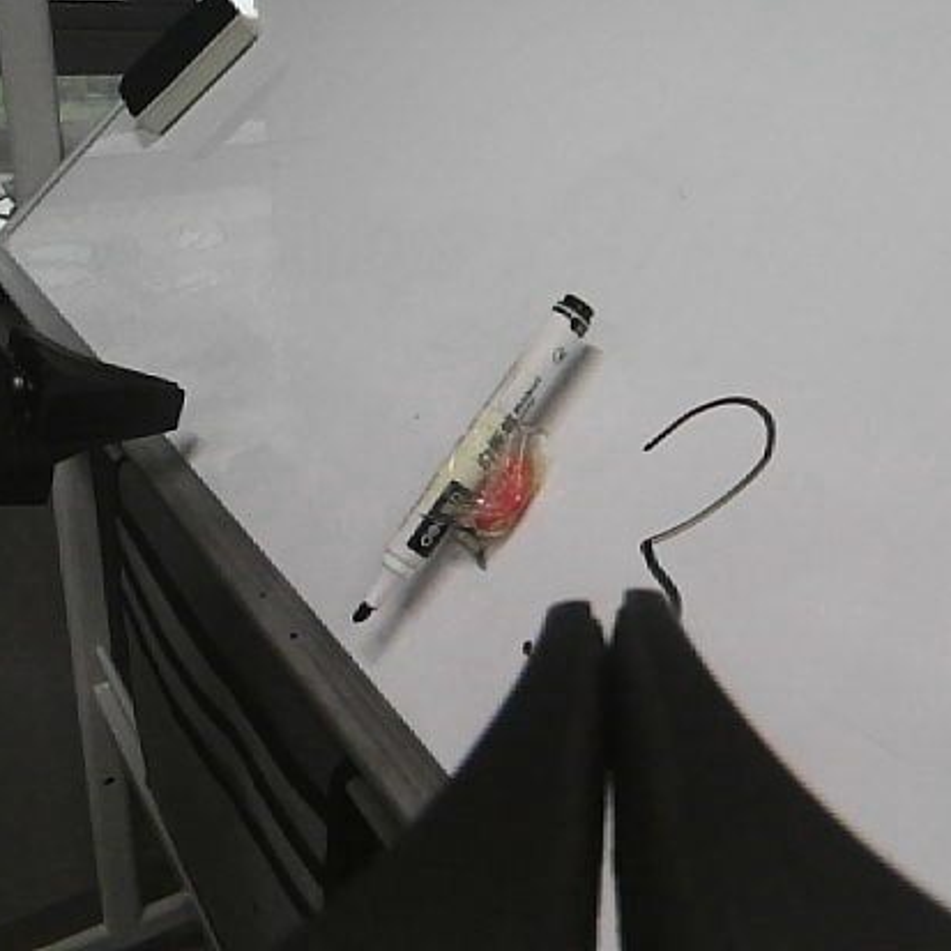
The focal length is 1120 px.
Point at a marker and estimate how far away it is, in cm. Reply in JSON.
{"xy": [539, 369], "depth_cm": 40.7}
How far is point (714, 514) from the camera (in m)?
0.352
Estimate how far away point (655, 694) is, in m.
0.090
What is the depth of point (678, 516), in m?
0.360
